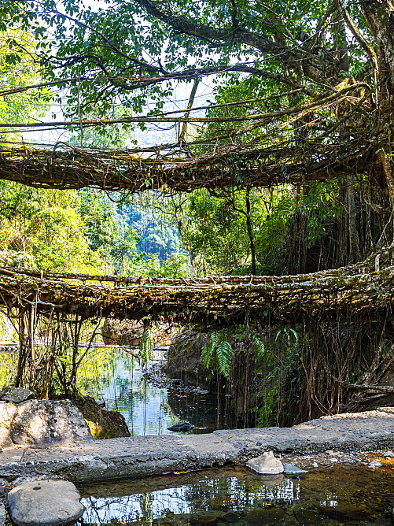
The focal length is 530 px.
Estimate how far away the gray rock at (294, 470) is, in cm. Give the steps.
Endpoints: (283, 469), (309, 471)
Physical span ≈ 20.6 cm
Span in the image = √((309 - 283)² + (471 - 469)²) = 26 px
Depth = focal length · physical span / span in the image = 530 · 20.6 / 26 = 419.9 cm
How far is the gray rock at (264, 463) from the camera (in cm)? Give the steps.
Endpoints: (245, 465), (283, 465)
Physical span ≈ 30.6 cm
Span in the image = 283 - 245 = 38 px
Depth = focal length · physical span / span in the image = 530 · 30.6 / 38 = 426.8 cm
